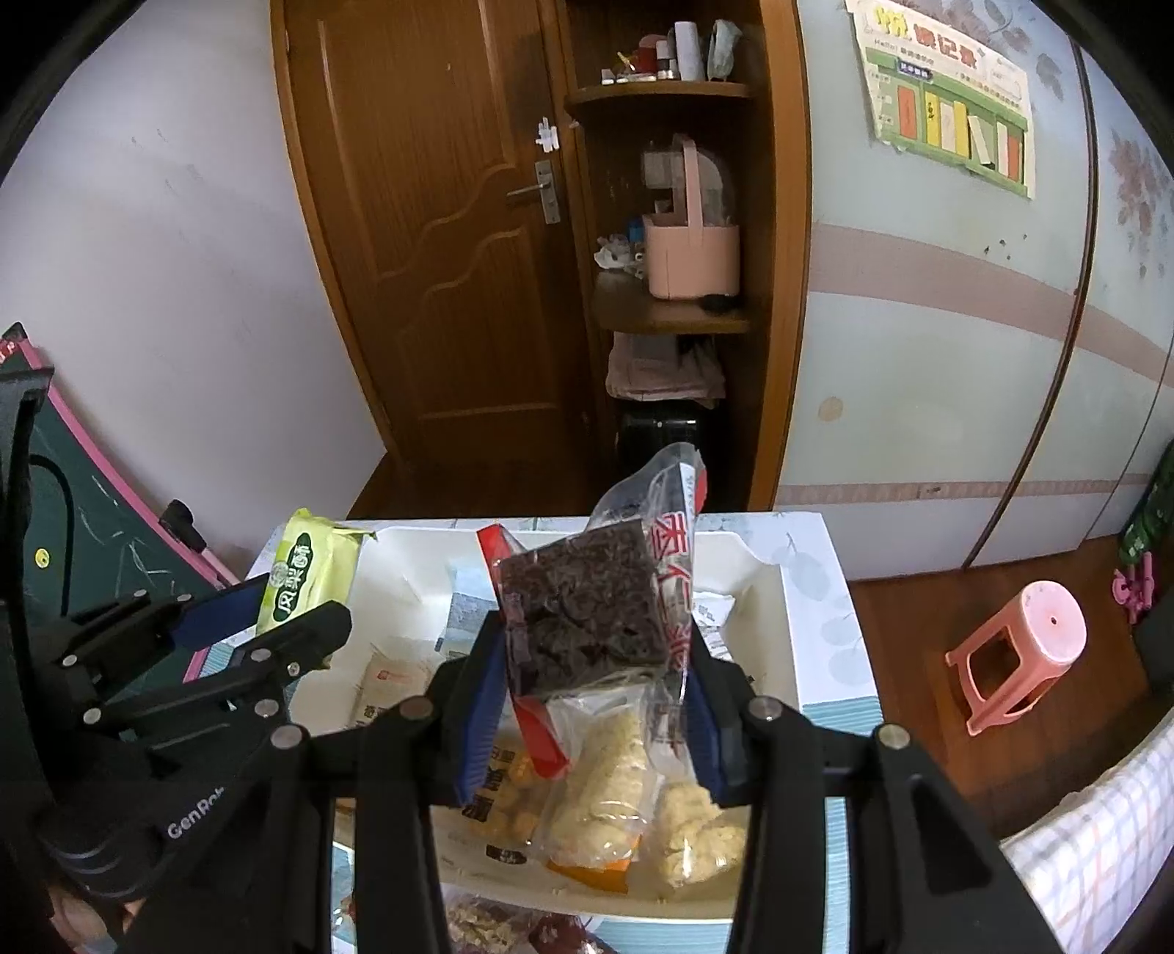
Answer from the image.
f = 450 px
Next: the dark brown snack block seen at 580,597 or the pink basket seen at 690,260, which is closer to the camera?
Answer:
dark brown snack block
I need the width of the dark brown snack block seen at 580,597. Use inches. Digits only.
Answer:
1.5
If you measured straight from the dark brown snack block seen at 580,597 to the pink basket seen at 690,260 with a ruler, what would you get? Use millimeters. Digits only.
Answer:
782
